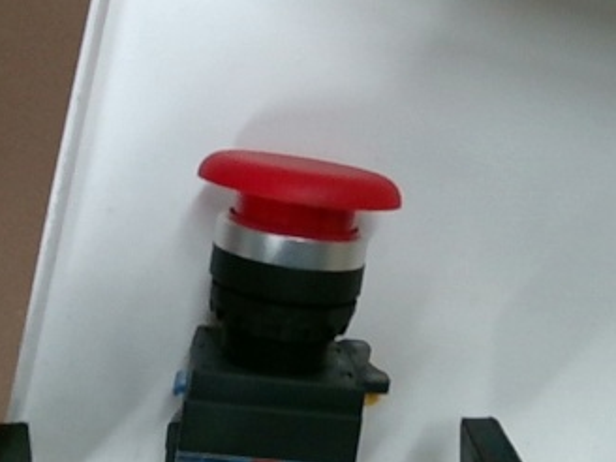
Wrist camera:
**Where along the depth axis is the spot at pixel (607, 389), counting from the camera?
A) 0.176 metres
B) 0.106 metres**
A

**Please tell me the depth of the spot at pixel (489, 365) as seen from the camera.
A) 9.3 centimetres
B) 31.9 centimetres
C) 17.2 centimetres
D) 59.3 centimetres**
C

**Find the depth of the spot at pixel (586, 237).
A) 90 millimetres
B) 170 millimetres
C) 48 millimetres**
B

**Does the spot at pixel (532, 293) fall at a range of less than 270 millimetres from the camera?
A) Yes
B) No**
A

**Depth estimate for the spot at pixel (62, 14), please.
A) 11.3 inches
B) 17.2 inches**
A

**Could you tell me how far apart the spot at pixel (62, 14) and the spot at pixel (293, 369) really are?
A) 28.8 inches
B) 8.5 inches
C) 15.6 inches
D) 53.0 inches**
B

